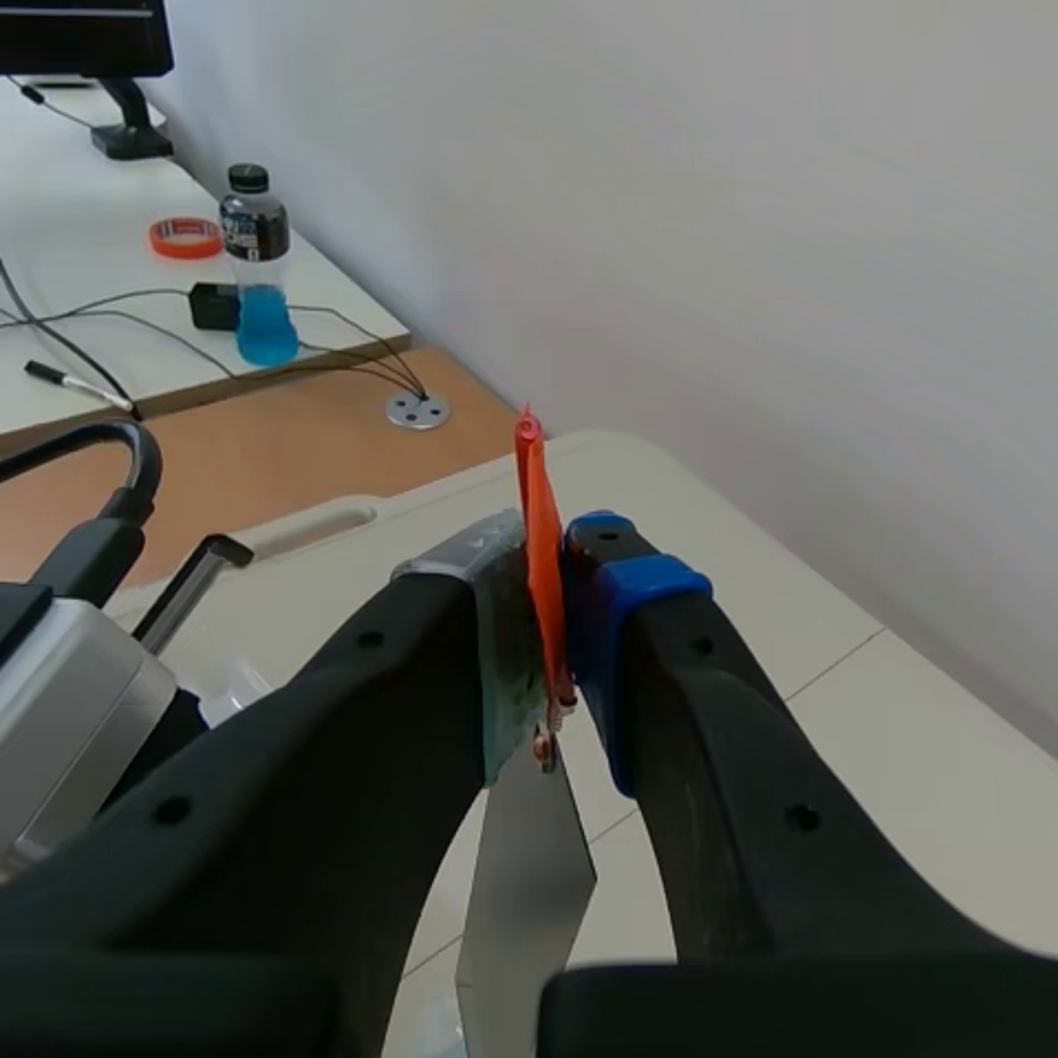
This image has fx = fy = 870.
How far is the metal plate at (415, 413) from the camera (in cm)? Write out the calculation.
True size ≈ 7.1 cm
Edge pixels: (386, 409), (448, 409)
Size in pixels = 448 - 386 = 62 px
Depth = focal length · true size / size in pixels = 870 · 7.1 / 62 = 99.6 cm
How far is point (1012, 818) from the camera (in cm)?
47.6
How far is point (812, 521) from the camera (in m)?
0.78
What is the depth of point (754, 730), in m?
0.08
